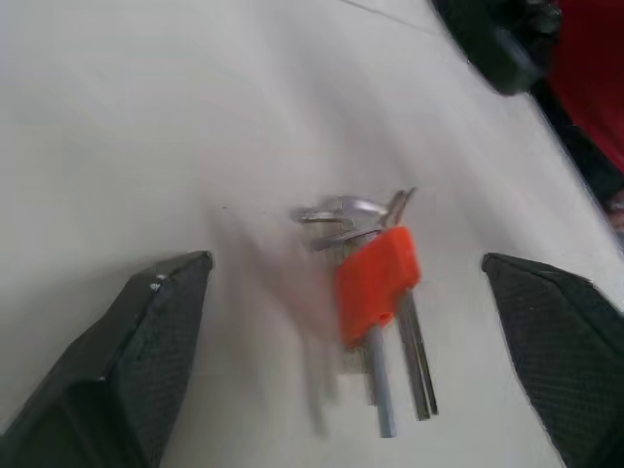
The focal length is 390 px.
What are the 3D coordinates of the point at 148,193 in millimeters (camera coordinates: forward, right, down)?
(98, -41, -11)

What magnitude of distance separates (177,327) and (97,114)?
6.0cm

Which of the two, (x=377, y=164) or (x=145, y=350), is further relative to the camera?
(x=377, y=164)

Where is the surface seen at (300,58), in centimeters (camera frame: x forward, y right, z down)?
(16.9, -0.4, -7.9)

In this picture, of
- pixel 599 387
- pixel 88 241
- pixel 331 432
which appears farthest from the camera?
pixel 331 432

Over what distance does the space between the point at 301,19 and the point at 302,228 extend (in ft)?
0.377

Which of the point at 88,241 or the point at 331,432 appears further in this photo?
the point at 331,432

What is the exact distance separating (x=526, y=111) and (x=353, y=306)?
46.8 centimetres

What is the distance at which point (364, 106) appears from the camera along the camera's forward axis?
189mm

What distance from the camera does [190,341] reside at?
0.084m

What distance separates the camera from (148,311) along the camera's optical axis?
66 millimetres

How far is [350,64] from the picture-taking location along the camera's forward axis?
0.198m

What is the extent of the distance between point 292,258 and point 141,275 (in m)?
0.055

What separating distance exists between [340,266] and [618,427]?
3.13 inches

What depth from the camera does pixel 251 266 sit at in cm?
11.1

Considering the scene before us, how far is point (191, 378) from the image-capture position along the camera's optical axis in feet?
0.288

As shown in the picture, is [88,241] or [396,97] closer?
[88,241]

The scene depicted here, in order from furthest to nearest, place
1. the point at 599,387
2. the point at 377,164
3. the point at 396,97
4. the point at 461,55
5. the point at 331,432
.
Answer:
the point at 461,55 → the point at 396,97 → the point at 377,164 → the point at 331,432 → the point at 599,387

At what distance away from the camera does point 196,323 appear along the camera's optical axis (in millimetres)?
89

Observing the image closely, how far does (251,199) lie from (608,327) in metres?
0.093

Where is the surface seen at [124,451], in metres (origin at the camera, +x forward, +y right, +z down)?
(0.059, -0.029, 0.033)

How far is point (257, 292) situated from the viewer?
10.9cm

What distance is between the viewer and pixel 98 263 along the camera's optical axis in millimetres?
83
